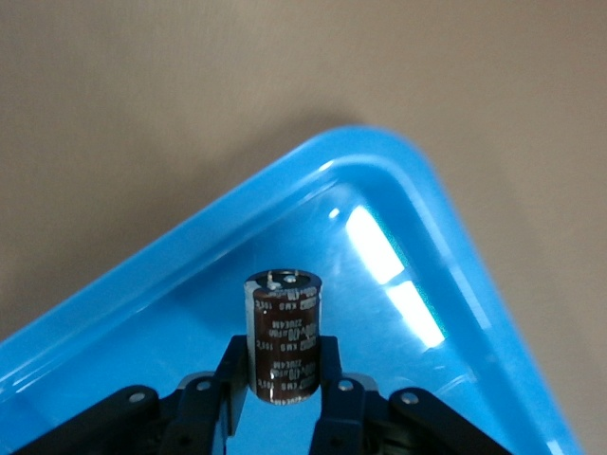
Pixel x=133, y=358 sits 0.177 m from the camera.
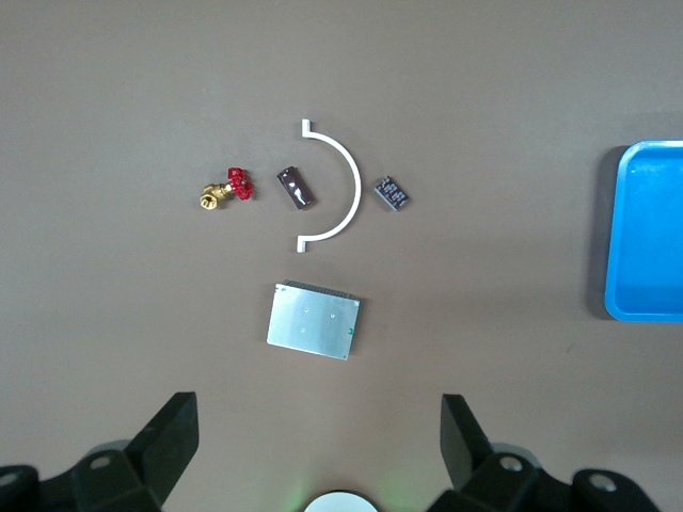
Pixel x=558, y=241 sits 0.632 m from the camera.
